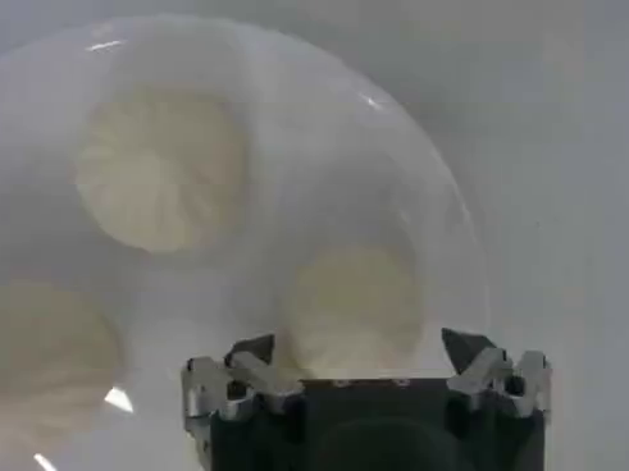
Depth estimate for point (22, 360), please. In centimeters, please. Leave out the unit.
20.8
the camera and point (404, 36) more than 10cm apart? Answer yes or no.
yes
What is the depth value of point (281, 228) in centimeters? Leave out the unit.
23.5
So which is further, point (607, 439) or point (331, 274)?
point (607, 439)
